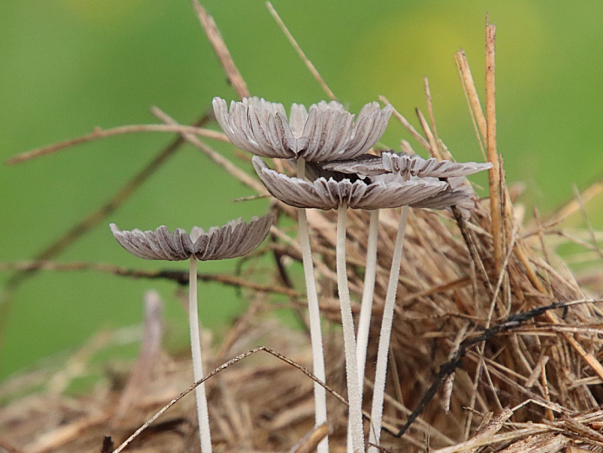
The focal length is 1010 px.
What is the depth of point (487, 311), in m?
0.23
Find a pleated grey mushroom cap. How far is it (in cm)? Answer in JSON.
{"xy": [346, 189], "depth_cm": 17.5}
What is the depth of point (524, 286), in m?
0.23
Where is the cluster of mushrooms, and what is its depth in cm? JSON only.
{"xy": [318, 187], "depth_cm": 17.5}
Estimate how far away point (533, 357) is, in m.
0.23
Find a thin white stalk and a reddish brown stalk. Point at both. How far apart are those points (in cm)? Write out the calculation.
Thin white stalk: pixel (314, 350), depth: about 20.1 cm
Reddish brown stalk: pixel (494, 146), depth: about 21.2 cm
Gap across the image: about 5.6 cm
Depth gap = 21.2 - 20.1 = 1.1 cm
Total distance = sqrt(gap across the image^2 + depth gap^2) = sqrt(5.6^2 + 1.1^2) = 5.7 cm
